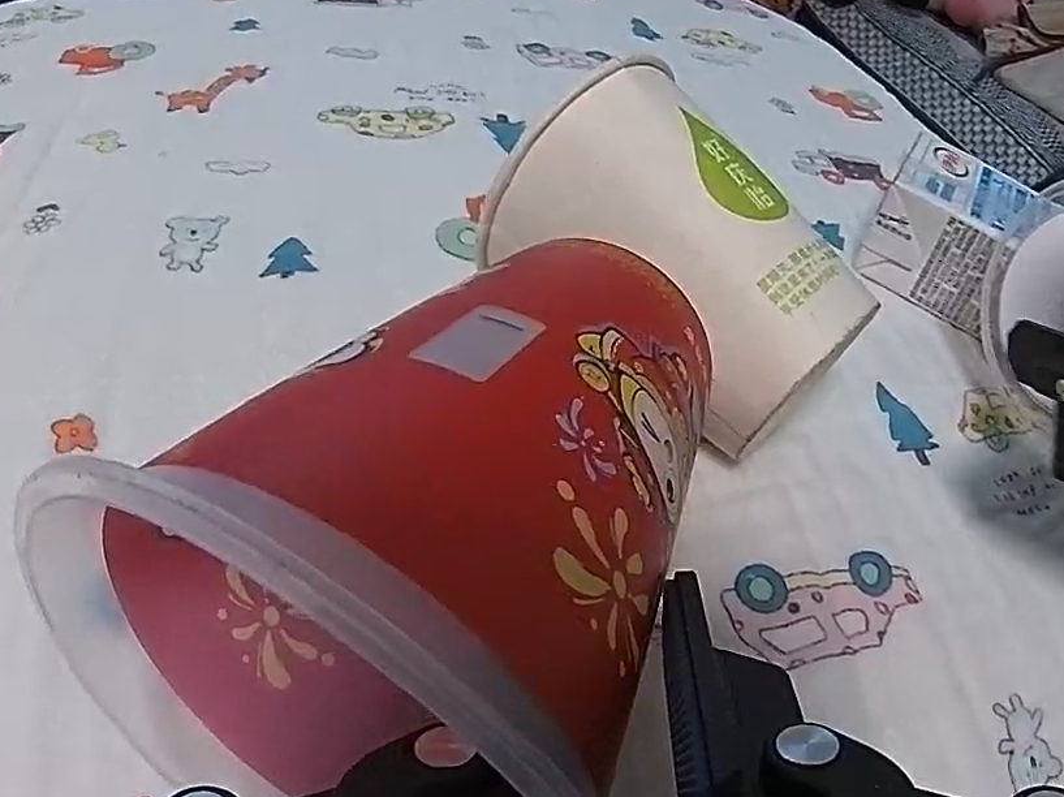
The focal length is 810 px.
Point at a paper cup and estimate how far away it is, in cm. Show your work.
Position in the image: (625, 163)
Opposite edges: (532, 126), (800, 388)
Apparent size = √((800 − 532)² + (388 − 126)²) = 375 px
True size ≈ 8.5 cm
Distance from the camera = focal length × true size / apparent size = 810 × 8.5 / 375 = 18.4 cm
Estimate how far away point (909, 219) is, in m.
0.262
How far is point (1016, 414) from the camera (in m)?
0.248
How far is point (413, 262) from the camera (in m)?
0.227
